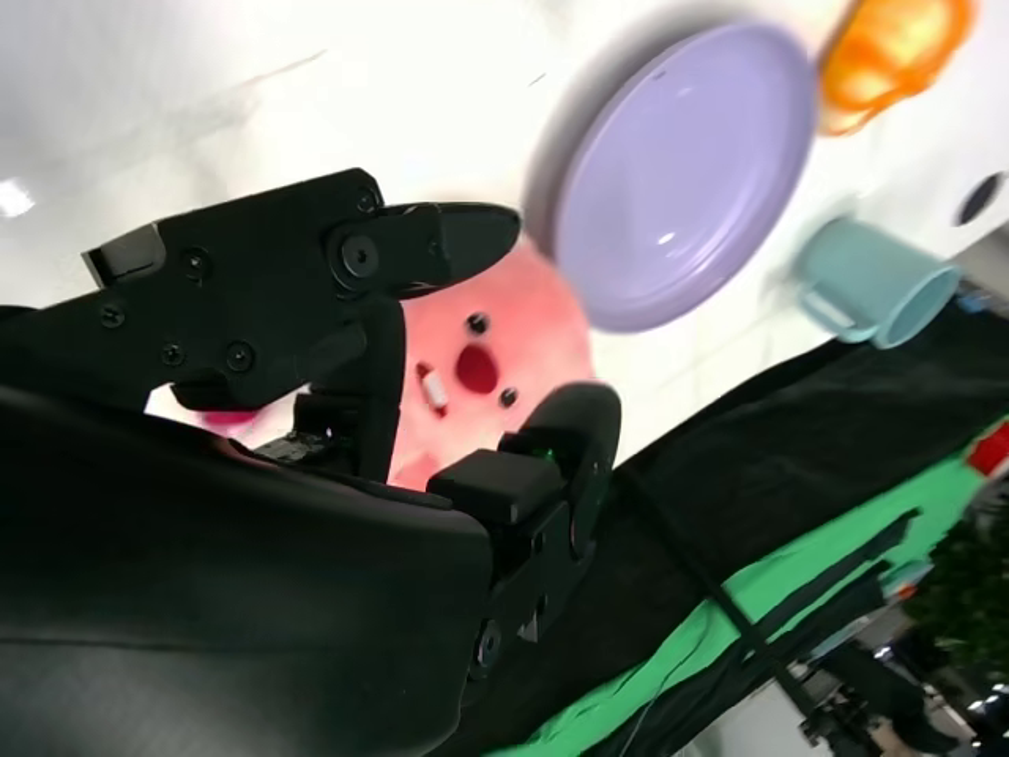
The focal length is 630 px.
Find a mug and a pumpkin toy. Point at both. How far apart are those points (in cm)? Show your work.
Mug: at (875, 286), depth ≈ 47.5 cm
Pumpkin toy: at (889, 49), depth ≈ 36.2 cm
Gap across the image ≈ 13.5 cm
Depth gap = 47.5 - 36.2 = 11.3 cm
Distance = √(gap across the image² + depth gap²) = √(13.5² + 11.3²) = 17.6 cm
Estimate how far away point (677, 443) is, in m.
0.92
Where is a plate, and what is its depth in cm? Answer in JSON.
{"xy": [677, 174], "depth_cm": 38.7}
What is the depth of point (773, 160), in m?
0.41
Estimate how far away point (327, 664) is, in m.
0.07
